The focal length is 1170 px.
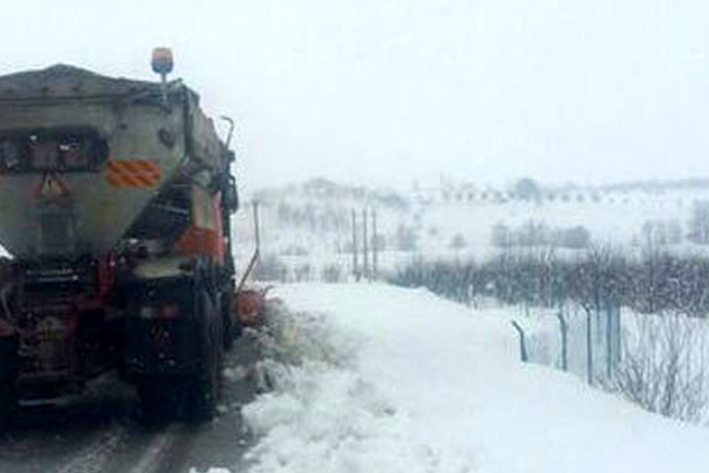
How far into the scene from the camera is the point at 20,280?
10292mm

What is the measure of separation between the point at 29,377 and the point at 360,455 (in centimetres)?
372

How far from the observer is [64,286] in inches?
408

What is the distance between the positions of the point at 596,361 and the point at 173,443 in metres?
12.6

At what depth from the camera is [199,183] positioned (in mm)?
12827

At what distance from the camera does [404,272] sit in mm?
60482

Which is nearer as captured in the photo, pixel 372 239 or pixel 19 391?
pixel 19 391

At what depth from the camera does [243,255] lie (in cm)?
2467

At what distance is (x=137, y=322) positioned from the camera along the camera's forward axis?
33.5 ft

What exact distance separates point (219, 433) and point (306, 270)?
53732mm

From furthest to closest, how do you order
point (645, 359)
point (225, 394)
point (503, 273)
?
point (503, 273), point (645, 359), point (225, 394)

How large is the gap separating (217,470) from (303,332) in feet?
27.9

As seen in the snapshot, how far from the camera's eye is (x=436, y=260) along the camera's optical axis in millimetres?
65880

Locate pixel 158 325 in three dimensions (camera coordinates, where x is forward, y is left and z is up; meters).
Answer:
(10.23, 1.72, -0.78)

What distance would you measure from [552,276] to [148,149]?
3840 centimetres

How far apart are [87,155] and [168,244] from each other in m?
1.86

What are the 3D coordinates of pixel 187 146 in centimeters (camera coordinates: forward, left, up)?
(1053, 151, 82)

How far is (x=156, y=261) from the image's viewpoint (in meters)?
11.0

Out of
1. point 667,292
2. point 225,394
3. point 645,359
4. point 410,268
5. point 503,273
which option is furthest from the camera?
point 410,268

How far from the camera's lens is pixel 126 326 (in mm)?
10242

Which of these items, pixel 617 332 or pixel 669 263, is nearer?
pixel 617 332

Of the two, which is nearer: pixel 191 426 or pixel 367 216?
pixel 191 426

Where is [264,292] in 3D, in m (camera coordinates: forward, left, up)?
(18.44, 1.42, -0.89)
